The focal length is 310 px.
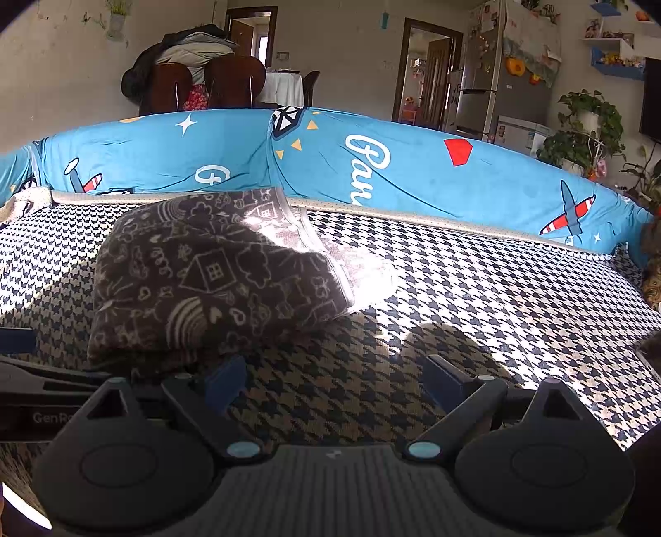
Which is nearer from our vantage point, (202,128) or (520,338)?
(520,338)

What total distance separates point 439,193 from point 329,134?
0.749 ft

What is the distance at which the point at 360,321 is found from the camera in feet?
1.020

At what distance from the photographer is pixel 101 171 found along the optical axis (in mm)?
518

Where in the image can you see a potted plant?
[586,132]

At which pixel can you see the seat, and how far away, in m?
[495, 297], 0.360 m

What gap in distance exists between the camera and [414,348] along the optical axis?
0.283 metres

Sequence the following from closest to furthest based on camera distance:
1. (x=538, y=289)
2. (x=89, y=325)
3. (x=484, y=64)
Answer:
1. (x=89, y=325)
2. (x=538, y=289)
3. (x=484, y=64)

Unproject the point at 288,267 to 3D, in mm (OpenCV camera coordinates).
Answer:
(-39, -17, 265)

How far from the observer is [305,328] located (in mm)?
253

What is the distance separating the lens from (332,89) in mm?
3482

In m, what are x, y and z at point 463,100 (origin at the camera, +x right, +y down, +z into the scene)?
(1.161, -1.662, 2.194)

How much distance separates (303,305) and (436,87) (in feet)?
15.653

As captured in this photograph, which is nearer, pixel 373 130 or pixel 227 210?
pixel 227 210

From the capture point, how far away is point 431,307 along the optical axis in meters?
0.337

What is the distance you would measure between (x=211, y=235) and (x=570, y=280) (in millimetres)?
543

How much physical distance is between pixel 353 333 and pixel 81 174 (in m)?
0.732

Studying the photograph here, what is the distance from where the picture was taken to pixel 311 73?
186.8cm

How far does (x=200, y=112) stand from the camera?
19.73 inches

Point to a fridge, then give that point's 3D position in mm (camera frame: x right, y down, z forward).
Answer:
[500,82], at (1242, -1520, 1665)
